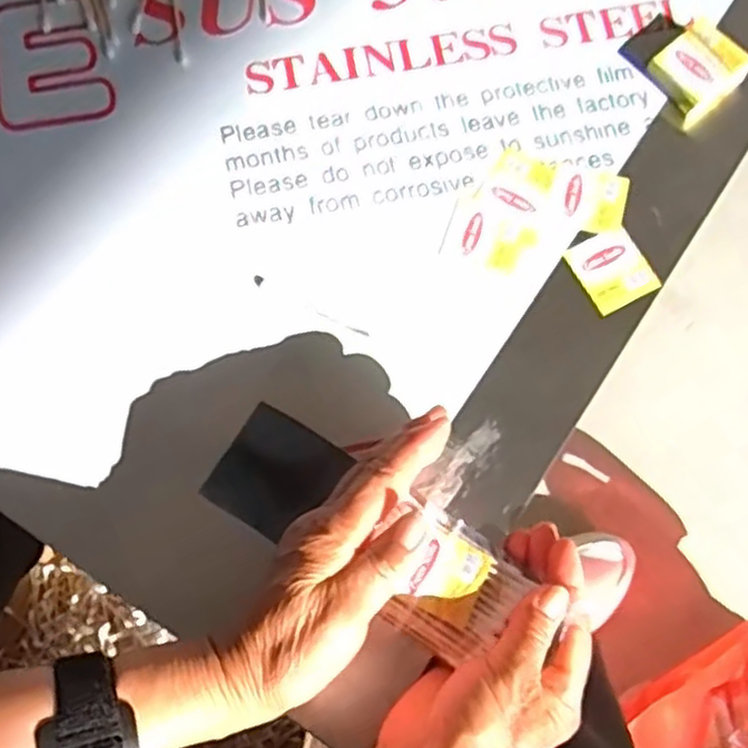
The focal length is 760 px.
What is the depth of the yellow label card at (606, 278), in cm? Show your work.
Edge pixels: (589, 236), (633, 303)
True size ≈ 4.5 cm
Size in the image = √((633 - 589)² + (303 - 236)²) = 80 px
Depth = focal length · true size / size in the image = 760 · 4.5 / 80 = 42.8 cm
